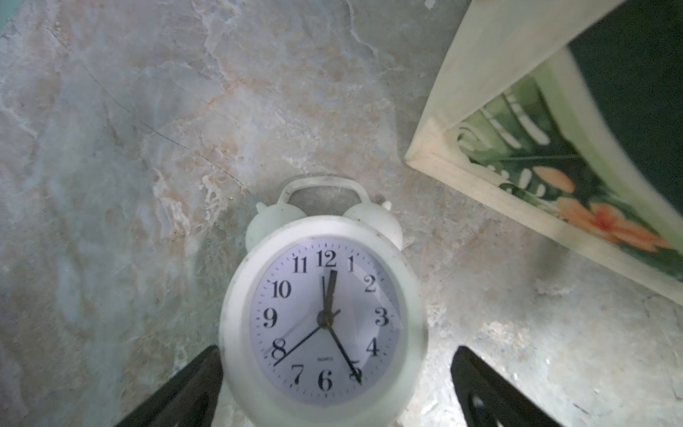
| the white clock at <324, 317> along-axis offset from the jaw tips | 0.009 meters |
